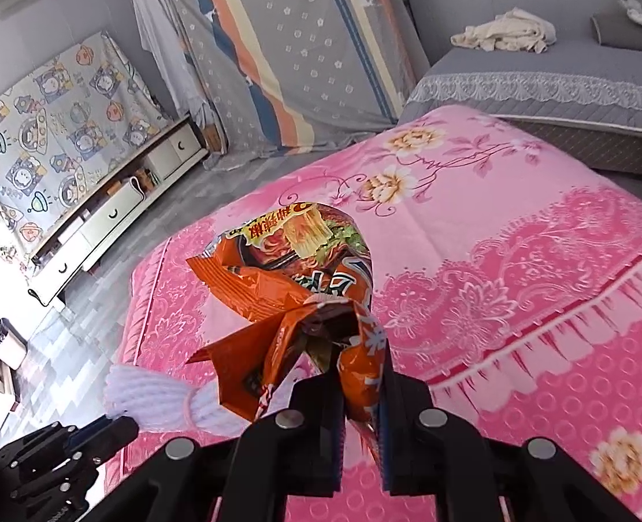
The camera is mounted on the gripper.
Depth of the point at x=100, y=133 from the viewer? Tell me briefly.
Looks like 2.29 m.

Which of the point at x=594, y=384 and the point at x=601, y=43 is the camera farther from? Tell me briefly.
The point at x=601, y=43 is further.

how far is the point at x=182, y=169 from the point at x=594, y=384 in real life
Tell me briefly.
It comes to 3.06 m.

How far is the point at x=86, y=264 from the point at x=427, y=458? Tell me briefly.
roughly 2.81 m

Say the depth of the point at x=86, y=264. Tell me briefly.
Depth: 2.24 m.

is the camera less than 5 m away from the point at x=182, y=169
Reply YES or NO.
YES.

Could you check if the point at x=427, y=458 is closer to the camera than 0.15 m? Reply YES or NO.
YES.

